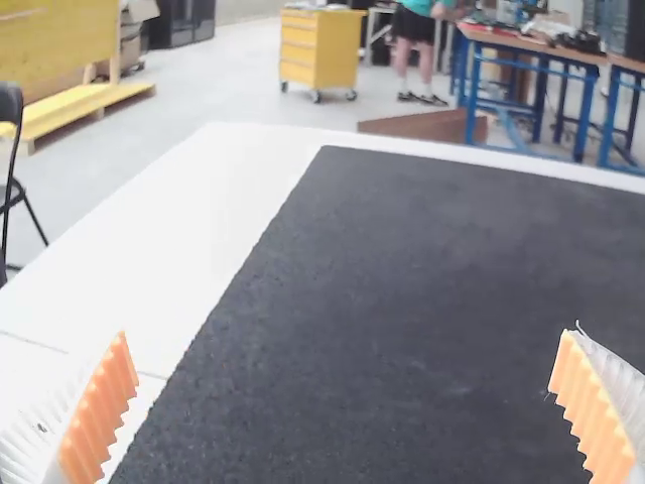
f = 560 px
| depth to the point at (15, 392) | 36 centimeters |
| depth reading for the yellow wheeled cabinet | 440 centimeters |
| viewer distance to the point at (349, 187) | 79 centimeters |
